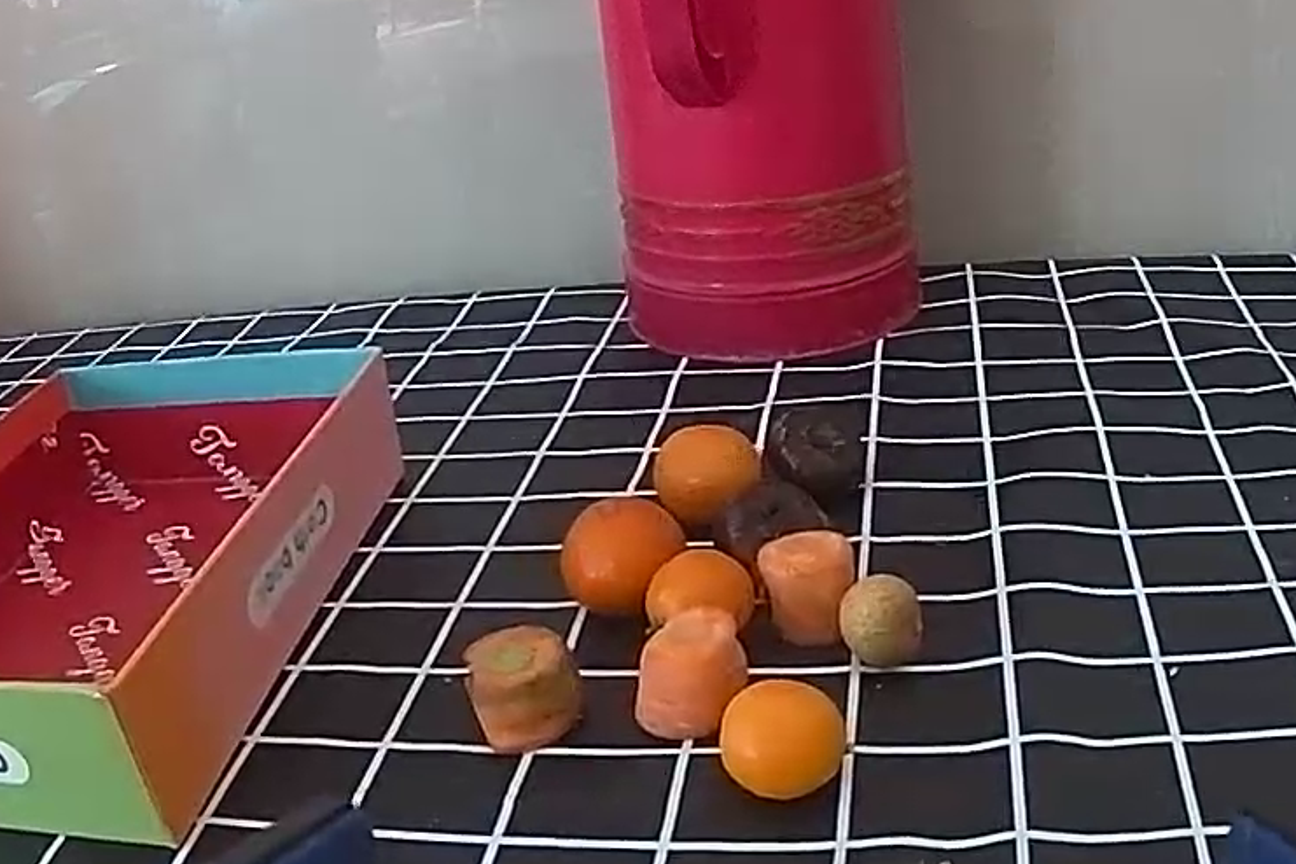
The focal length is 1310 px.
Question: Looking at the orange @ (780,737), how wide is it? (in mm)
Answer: 32

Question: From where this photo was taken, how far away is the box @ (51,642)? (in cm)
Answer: 41.4

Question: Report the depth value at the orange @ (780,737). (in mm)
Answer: 325

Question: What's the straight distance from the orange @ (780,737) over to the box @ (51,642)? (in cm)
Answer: 28.0

